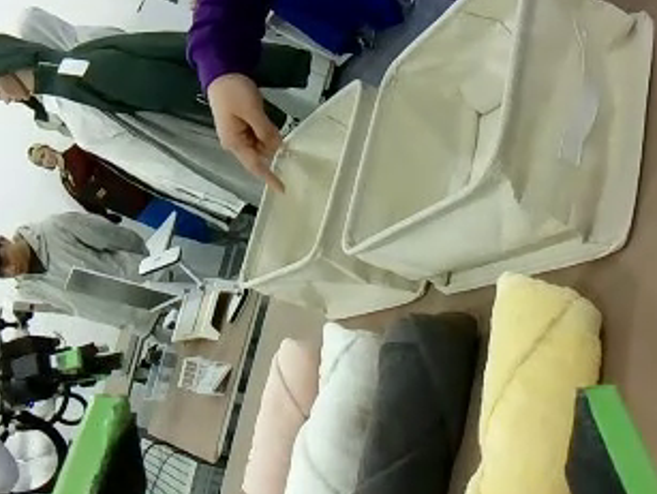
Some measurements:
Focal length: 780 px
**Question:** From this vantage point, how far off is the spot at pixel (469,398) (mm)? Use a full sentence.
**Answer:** From where the picture was taken, the spot at pixel (469,398) is about 671mm away.

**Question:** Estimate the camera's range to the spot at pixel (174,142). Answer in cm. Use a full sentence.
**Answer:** From where the picture was taken, the spot at pixel (174,142) is about 211.8cm away.

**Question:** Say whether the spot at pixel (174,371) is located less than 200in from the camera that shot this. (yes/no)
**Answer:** yes

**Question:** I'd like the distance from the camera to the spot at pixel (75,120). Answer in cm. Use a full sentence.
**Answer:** The spot at pixel (75,120) is at a depth of 224.8cm.

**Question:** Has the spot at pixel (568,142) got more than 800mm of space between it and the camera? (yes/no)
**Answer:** no

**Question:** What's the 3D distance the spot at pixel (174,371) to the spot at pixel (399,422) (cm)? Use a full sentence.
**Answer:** The spot at pixel (174,371) and the spot at pixel (399,422) sit about 228.7cm from each other.

